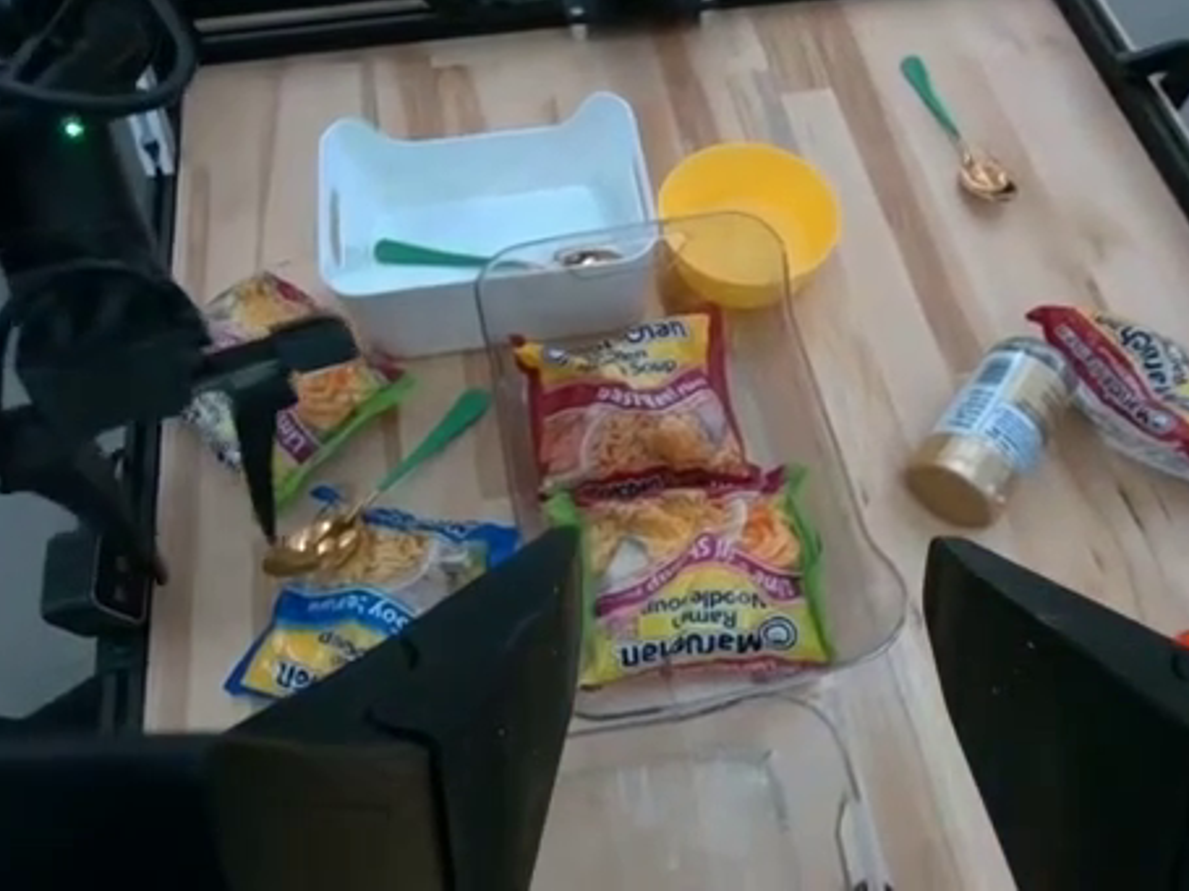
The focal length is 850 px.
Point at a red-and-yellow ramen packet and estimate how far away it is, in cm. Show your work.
Pixel: (631, 398)
Edge pixels: (531, 428), (726, 393)
Size in pixels = sqrt((726 - 531)^2 + (428 - 393)^2) = 198 px
True size ≈ 11.4 cm
Distance from the camera = focal length * true size / size in pixels = 850 * 11.4 / 198 = 48.9 cm
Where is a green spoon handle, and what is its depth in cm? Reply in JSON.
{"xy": [474, 403], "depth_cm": 53.3}
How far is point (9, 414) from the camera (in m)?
0.339
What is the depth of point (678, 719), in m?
0.454
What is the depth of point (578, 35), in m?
0.689
